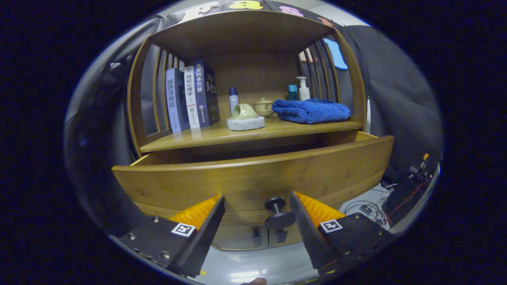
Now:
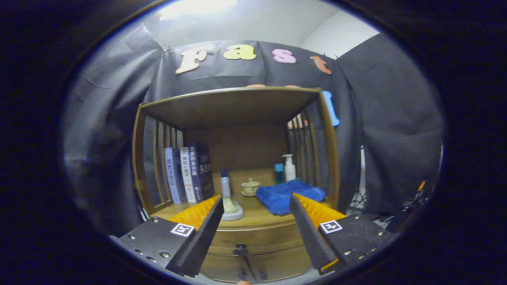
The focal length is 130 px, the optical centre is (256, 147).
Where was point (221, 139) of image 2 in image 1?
[228, 64]
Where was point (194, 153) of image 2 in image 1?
[201, 69]
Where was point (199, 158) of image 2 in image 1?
[205, 75]
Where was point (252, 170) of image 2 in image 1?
[262, 93]
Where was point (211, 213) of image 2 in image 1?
on the gripper
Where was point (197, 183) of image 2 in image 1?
[203, 101]
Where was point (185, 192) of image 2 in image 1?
[187, 115]
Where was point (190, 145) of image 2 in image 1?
[196, 63]
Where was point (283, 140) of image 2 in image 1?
[295, 69]
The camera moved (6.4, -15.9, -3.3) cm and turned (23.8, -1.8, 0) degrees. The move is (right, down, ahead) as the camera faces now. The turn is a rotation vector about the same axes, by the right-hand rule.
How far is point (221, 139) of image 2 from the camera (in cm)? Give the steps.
Same point in image 1: (228, 64)
Lens distortion: too large to triangulate
Depth by eye ≈ 62.3 cm
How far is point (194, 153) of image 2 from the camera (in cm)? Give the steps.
Same point in image 1: (201, 69)
Lens distortion: too large to triangulate
Depth by eye ≈ 45.1 cm
